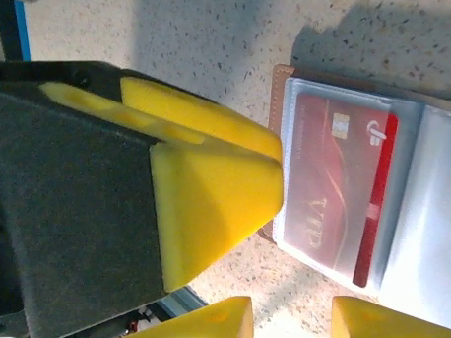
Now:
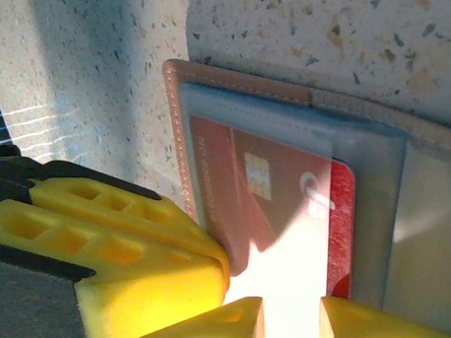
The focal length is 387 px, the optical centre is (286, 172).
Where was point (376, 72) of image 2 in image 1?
[404, 81]
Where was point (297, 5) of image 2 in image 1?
[367, 48]
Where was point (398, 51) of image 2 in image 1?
[415, 72]
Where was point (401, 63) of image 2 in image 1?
[416, 78]
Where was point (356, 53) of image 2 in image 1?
[395, 72]
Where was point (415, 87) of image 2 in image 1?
[422, 88]
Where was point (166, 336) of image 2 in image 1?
on the gripper
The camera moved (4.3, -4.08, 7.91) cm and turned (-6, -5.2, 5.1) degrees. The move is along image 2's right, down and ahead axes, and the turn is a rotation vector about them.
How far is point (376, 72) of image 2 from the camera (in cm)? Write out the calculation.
Match in image 1: (404, 81)
Lens distortion: small
Corrected for the turn = (404, 81) rotated by (6, 5.2, -5.1) degrees = (437, 21)
Parallax in x = 437 − 376 = 61 px
Pixels from centre = 437 − 286 = 151 px
Depth = (focal length × move right − pixels from centre × move ahead) ÷ parallax = (387 × 4.3 − 151 × 7.91) ÷ 61 = (1664.1 − 1194.41) ÷ 61 = 469.69 ÷ 61 = 7.7 cm
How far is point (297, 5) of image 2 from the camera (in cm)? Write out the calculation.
Match in image 1: (367, 48)
Lens distortion: small
Corrected for the turn = (367, 48) rotated by (6, 5.2, -5.1) degrees = (395, -11)
Parallax in x = 395 − 297 = 98 px
Pixels from centre = 395 − 286 = 109 px
Depth = (focal length × move right − pixels from centre × move ahead) ÷ parallax = (387 × 4.3 − 109 × 7.91) ÷ 98 = (1664.1 − 862.19) ÷ 98 = 801.91 ÷ 98 = 8.2 cm
